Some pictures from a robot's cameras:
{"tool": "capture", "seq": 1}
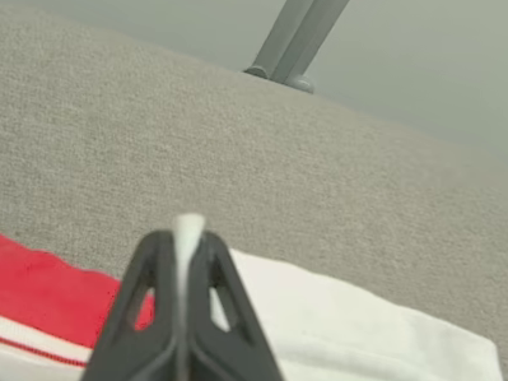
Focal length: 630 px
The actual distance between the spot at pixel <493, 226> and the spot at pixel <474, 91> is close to 48.6 centimetres.
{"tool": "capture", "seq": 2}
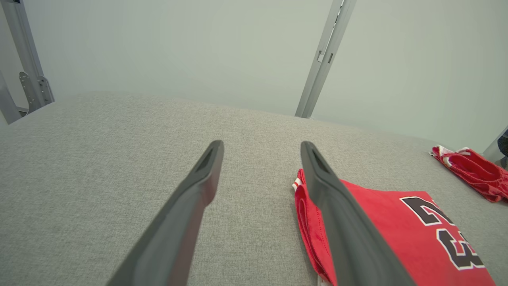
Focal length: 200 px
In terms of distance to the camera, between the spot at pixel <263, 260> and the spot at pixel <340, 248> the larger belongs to the spot at pixel <263, 260>.
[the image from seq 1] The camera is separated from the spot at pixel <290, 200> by 34.7 centimetres.
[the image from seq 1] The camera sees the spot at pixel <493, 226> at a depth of 44.1 centimetres.
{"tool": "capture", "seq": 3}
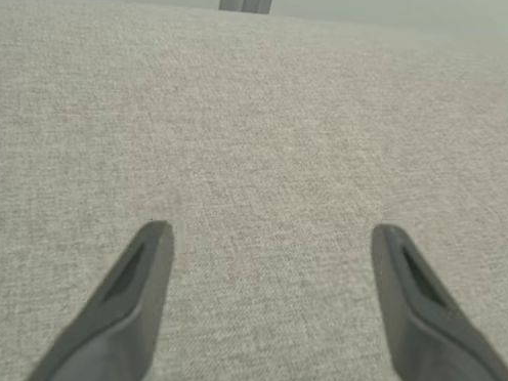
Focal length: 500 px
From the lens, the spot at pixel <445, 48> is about 36.9 centimetres away.
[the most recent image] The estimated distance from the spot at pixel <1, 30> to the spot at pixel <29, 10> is 3.7 centimetres.
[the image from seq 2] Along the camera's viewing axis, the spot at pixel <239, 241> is 19.5 centimetres out.
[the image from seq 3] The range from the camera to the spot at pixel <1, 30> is 24.7 centimetres.
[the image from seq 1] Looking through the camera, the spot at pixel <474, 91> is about 88.2 centimetres away.
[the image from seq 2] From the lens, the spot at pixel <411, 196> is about 25.8 centimetres away.
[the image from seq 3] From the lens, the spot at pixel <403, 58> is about 32.9 centimetres away.
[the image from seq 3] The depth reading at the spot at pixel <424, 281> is 9.0 centimetres.
